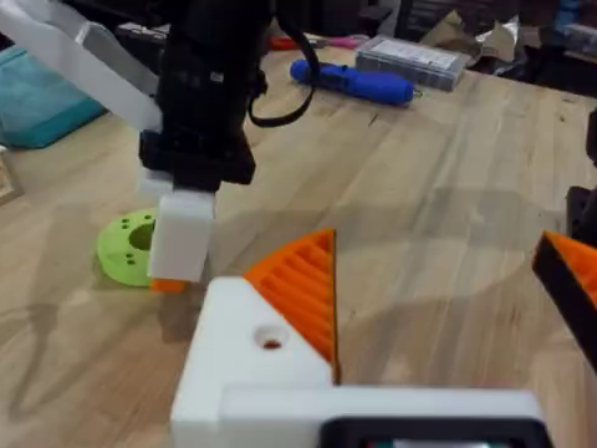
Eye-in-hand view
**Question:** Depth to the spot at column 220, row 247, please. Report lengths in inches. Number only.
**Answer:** 16.9

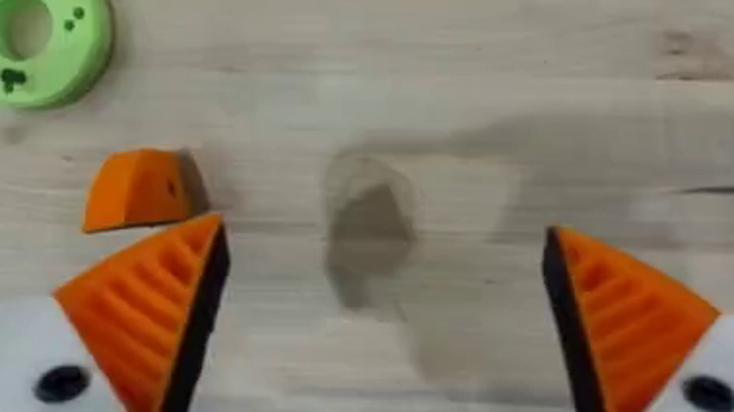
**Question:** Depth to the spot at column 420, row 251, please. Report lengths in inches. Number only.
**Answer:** 15.6

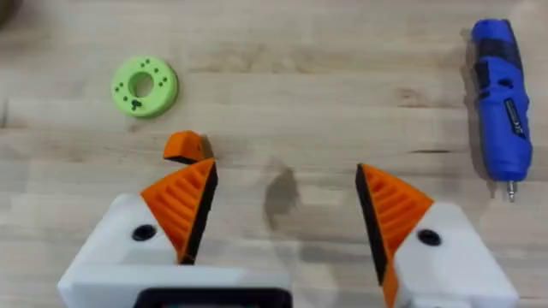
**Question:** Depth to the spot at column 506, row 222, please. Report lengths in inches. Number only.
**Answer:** 15.1

